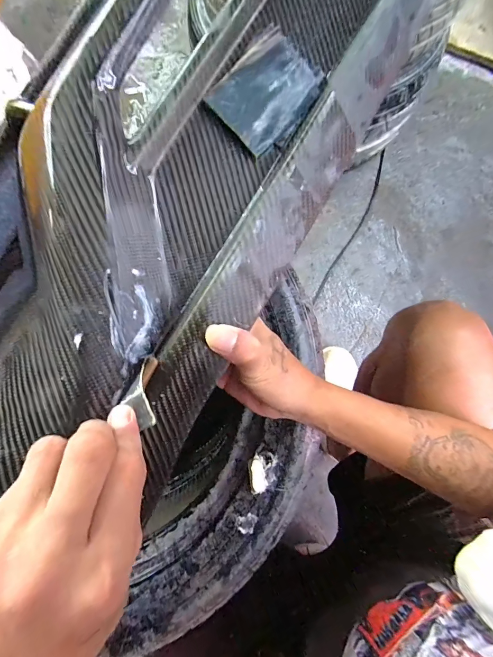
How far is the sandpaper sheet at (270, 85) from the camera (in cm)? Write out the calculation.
Edge pixels: (231, 131), (305, 58)
Real size: about 7.5 cm
Size in the image = sqrt((305 - 231)^2 + (131 - 58)^2) = 104 px
Focal length: about 300 px
Depth = focal length * real size / size in the image = 300 * 7.5 / 104 = 21.6 cm
